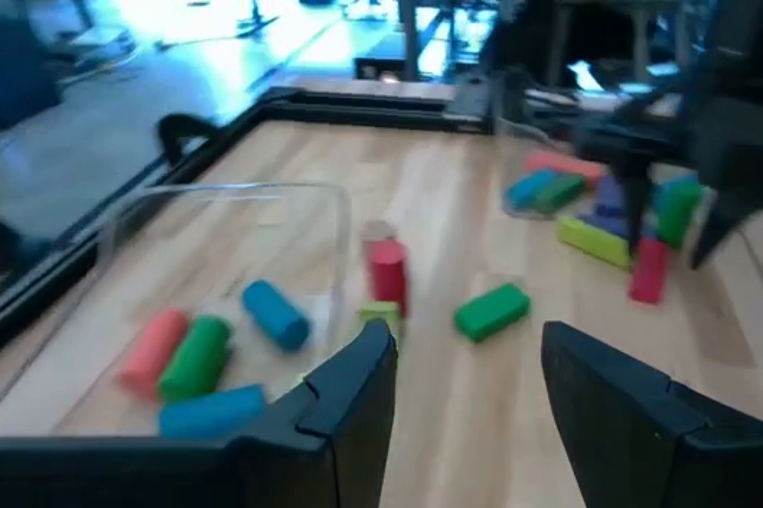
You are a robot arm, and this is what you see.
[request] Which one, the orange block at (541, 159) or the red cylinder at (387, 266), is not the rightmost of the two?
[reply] the red cylinder
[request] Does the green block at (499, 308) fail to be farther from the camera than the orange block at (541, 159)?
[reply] yes
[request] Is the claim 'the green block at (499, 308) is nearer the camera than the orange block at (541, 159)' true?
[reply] yes
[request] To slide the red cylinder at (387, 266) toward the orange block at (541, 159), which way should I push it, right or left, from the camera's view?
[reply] right
